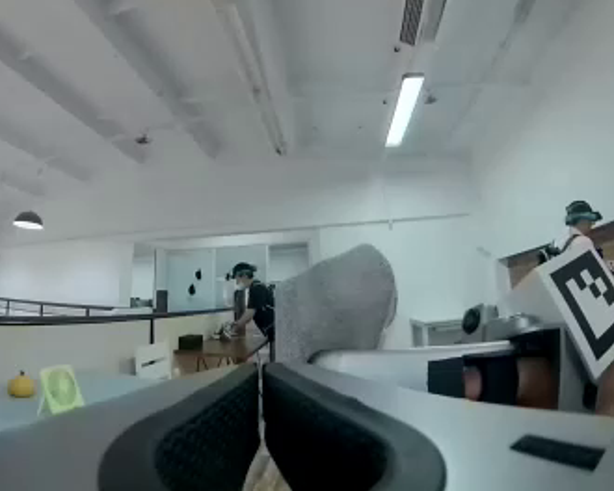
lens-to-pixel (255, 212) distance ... 14.0 ft
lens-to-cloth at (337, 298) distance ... 0.5 ft
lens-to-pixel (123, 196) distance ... 14.5 ft
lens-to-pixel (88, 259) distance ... 13.9 ft
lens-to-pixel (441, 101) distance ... 10.3 ft
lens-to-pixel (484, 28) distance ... 6.7 ft
